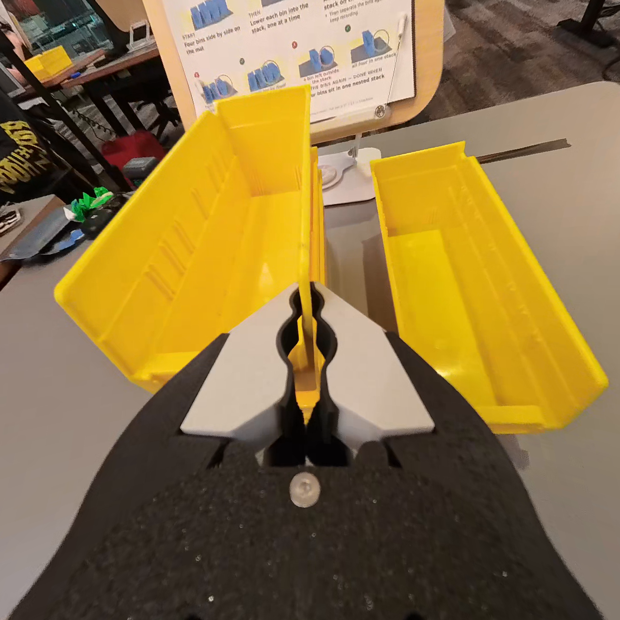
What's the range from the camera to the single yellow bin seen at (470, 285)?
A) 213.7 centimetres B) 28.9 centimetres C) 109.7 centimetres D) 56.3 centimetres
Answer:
B
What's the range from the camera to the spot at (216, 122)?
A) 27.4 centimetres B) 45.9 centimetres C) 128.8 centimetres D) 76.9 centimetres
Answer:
A
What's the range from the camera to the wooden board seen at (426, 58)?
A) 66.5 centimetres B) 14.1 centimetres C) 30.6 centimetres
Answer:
C
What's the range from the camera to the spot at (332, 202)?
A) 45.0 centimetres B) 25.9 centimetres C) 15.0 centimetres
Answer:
A
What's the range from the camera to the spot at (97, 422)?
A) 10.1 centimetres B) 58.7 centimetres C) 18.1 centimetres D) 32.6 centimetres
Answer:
D
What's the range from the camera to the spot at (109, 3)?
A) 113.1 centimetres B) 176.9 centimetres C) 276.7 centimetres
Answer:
B
